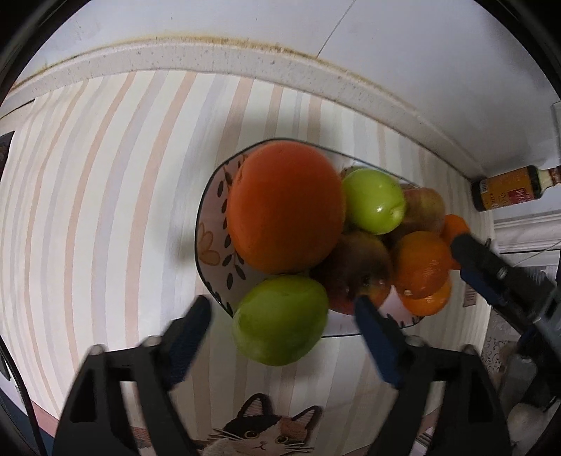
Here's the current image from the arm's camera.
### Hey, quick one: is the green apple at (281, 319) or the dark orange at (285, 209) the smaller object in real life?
green apple

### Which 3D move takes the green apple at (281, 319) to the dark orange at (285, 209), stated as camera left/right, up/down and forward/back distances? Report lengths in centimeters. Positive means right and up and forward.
(+0.2, +5.5, +0.1)

